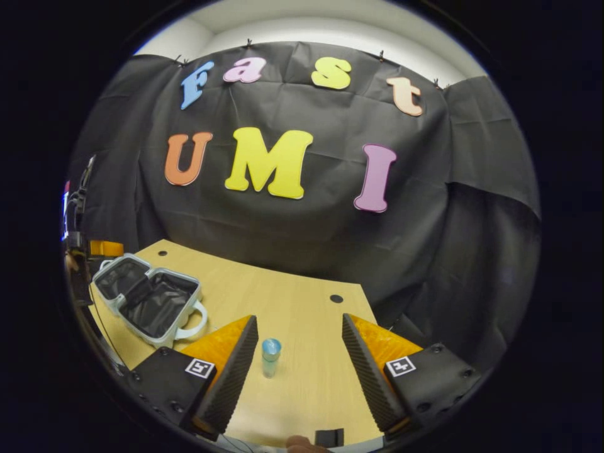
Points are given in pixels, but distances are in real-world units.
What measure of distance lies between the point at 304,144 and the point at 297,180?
172mm

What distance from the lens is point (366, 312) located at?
628 mm

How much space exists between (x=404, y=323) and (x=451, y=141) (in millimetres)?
1120

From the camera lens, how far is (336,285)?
2.594 feet

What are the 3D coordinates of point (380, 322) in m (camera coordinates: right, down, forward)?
(0.430, 0.589, 0.896)

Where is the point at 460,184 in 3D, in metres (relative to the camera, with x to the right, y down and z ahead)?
(0.755, -0.234, 0.694)

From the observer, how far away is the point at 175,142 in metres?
0.769

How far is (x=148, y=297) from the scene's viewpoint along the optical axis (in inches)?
17.35

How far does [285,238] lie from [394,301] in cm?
66.2

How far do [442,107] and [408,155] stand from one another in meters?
0.483

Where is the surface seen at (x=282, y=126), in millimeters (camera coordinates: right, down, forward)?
(-81, -471, 719)

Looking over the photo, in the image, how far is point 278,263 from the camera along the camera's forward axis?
0.853m

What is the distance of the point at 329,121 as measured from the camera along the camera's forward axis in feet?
2.327

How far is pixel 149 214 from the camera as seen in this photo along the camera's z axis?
2.849 feet

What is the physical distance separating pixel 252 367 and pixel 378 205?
2.513 ft

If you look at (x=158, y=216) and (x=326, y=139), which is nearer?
(x=326, y=139)

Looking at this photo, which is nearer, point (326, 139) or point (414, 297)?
point (326, 139)

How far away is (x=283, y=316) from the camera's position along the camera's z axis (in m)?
0.563

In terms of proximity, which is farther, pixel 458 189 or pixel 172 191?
pixel 172 191

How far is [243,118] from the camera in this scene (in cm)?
73.0

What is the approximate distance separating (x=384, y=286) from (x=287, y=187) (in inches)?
26.76
